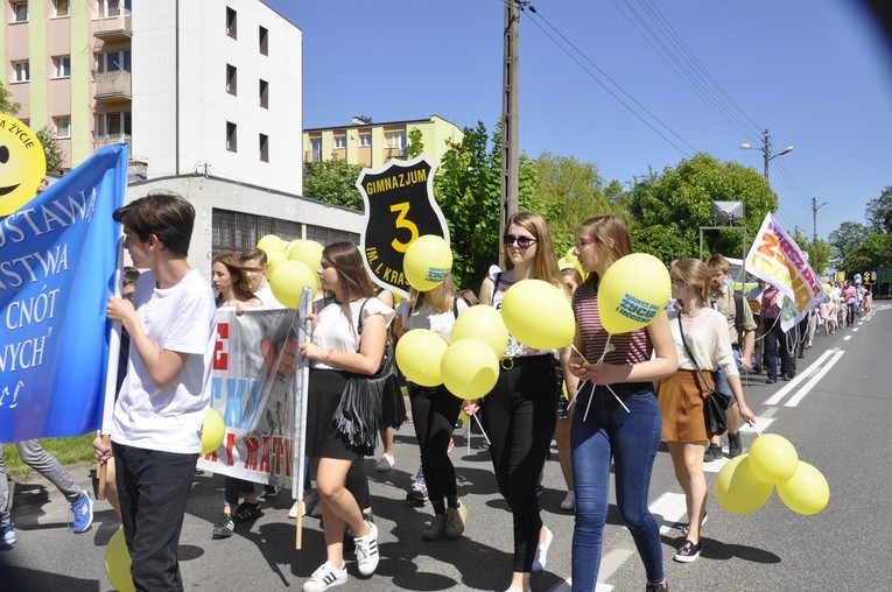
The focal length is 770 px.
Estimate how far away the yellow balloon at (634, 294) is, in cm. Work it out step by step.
Opposite edges: (632, 253), (632, 332)
True size ≈ 32.7 cm
Apparent size = 332 − 253 = 79 px
Depth = focal length × true size / apparent size = 770 × 32.7 / 79 = 318.7 cm
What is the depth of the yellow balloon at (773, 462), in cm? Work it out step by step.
Opposite edges: (749, 460), (799, 460)
True size ≈ 26.7 cm
Apparent size = 799 − 749 = 50 px
Depth = focal length × true size / apparent size = 770 × 26.7 / 50 = 411.2 cm
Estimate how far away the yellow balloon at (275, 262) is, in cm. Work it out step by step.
Opposite edges: (269, 253), (269, 280)
True size ≈ 22.0 cm
Apparent size = 280 − 253 = 27 px
Depth = focal length × true size / apparent size = 770 × 22.0 / 27 = 627.4 cm
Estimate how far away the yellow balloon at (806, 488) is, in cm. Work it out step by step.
Opposite edges: (790, 477), (825, 508)
True size ≈ 25.0 cm
Apparent size = √((825 − 790)² + (508 − 477)²) = 47 px
Depth = focal length × true size / apparent size = 770 × 25.0 / 47 = 409.6 cm
